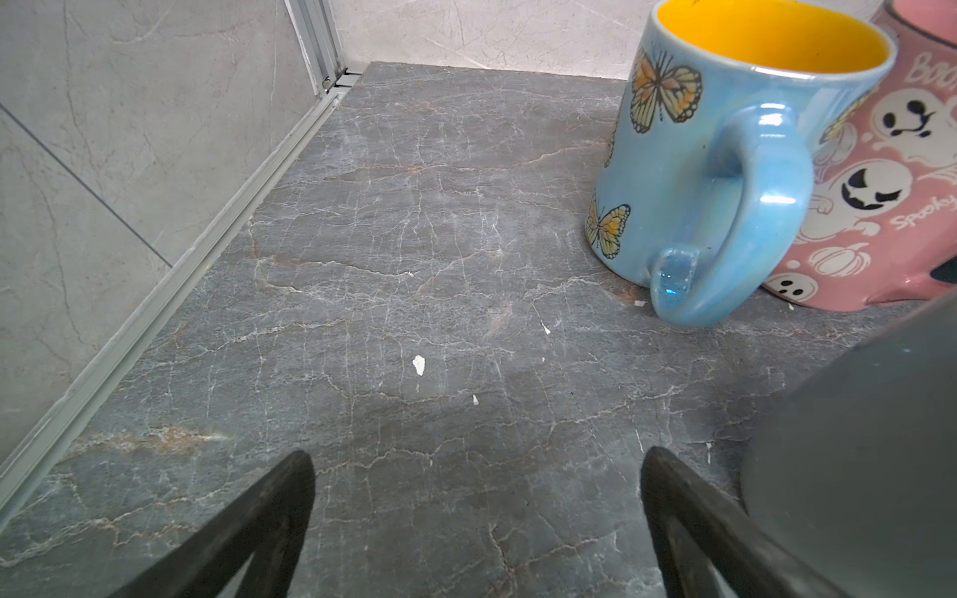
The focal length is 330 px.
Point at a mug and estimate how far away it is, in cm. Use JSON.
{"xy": [749, 71], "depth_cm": 10.9}
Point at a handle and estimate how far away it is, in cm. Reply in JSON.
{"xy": [759, 148], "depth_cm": 10.6}
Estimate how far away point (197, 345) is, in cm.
18.2
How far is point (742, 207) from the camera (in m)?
0.105
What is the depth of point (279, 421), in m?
0.159
